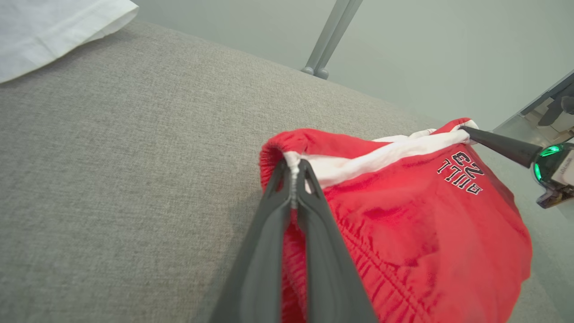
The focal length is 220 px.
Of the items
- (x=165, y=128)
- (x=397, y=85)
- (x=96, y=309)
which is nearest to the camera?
(x=96, y=309)

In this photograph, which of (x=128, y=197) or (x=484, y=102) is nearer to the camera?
(x=128, y=197)

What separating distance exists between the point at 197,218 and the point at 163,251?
22 millimetres

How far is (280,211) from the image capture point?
0.072 metres

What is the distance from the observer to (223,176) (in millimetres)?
141

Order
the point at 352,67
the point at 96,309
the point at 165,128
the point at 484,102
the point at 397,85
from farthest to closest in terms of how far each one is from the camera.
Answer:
the point at 484,102
the point at 397,85
the point at 352,67
the point at 165,128
the point at 96,309

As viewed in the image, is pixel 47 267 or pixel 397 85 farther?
pixel 397 85

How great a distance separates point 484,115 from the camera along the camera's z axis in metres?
0.876

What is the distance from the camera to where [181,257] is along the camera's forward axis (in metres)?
0.105

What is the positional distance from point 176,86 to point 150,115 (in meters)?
0.040

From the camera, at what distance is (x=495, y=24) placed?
585 millimetres

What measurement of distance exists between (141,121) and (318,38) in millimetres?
521

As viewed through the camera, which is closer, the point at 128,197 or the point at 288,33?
the point at 128,197

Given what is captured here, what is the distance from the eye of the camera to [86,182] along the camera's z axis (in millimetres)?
108

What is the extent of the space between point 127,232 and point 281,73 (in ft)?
0.761

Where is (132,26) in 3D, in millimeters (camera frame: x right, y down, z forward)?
(-157, -130, 215)

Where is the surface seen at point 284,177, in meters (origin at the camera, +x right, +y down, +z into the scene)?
(-0.001, 0.010, 0.090)

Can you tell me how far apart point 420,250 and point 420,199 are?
4.7cm

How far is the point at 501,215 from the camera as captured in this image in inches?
8.29

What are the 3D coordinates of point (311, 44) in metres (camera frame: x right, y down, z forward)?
(0.063, -0.281, 0.559)

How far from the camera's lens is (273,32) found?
0.525 m

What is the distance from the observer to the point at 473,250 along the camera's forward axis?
156mm

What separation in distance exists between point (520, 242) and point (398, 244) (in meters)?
0.163
